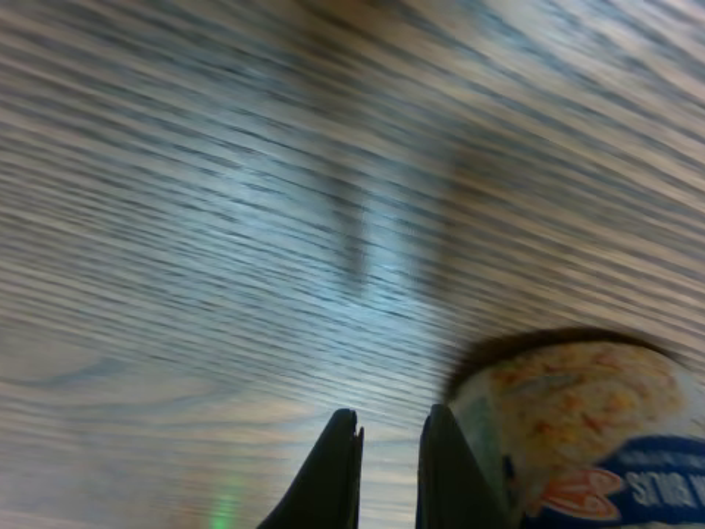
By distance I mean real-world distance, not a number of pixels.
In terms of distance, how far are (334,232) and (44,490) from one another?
0.563 feet

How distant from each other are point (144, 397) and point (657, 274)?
133mm

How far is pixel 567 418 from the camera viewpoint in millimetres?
90

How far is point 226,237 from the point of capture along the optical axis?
9.7 centimetres

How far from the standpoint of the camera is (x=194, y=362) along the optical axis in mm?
124

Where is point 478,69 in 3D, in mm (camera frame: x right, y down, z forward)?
(19, -30, 72)

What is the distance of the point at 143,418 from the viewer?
0.144 meters

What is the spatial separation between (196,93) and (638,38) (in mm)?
68

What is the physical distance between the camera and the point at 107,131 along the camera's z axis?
83 mm

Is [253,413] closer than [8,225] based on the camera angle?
No

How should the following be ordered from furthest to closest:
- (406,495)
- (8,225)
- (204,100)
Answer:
(406,495) → (8,225) → (204,100)

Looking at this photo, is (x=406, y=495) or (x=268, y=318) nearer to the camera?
(x=268, y=318)

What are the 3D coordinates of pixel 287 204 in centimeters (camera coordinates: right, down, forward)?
(-1.2, -1.1, 9.1)

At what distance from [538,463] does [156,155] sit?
0.088m

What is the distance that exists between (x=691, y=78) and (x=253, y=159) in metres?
0.071

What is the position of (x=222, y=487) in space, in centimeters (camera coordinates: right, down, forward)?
(-4.7, 8.0, 17.2)

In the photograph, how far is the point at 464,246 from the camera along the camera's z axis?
94mm

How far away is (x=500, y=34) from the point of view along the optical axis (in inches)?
2.70

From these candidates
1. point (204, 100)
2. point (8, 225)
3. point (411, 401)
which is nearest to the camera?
point (204, 100)

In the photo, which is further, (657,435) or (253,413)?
(253,413)

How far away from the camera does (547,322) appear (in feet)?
0.350

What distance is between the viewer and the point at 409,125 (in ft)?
0.258
